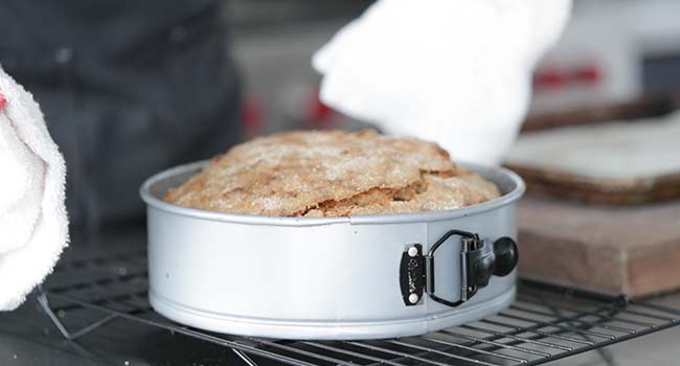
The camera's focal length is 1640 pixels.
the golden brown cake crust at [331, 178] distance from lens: 1.033 metres
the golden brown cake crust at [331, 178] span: 0.210 metres
